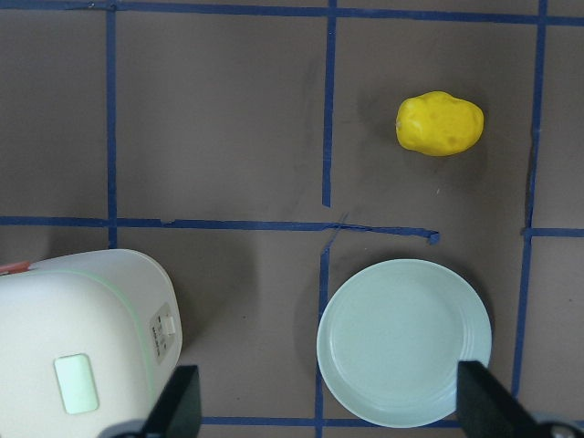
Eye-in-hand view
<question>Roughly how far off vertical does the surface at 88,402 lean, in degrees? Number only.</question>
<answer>83</answer>
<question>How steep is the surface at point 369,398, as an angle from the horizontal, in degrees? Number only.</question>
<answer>23</answer>
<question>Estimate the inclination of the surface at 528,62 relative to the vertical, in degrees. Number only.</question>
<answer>90</answer>
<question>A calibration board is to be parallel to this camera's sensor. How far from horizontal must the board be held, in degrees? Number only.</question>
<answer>6</answer>
